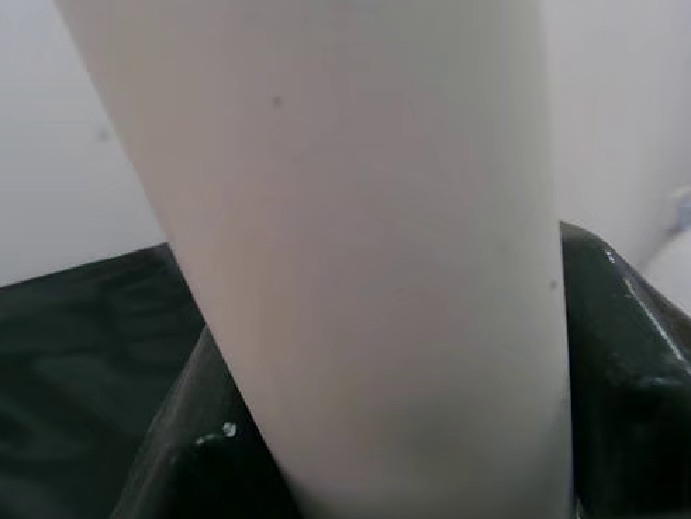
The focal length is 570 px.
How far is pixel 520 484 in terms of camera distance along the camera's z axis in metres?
0.062

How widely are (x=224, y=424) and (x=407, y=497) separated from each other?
20mm

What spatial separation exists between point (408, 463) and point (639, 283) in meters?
0.033

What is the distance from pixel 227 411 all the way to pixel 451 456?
0.023m

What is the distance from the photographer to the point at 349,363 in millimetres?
54

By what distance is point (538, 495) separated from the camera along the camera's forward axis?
0.211 ft

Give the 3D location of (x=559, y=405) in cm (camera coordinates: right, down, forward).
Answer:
(2.3, 1.6, 6.2)

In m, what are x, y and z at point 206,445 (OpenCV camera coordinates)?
(-0.014, 0.018, 0.058)

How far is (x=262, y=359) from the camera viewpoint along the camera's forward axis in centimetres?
5.6

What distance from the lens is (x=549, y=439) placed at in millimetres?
62

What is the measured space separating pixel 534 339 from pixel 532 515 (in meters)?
0.022

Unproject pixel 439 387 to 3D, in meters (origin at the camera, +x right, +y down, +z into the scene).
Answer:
(0.009, 0.012, 0.055)

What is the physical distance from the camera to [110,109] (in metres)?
0.060

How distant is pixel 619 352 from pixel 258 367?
3.6cm

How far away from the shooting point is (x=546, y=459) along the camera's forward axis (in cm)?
6.3

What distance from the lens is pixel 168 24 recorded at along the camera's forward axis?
0.051 metres

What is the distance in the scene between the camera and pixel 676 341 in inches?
2.27
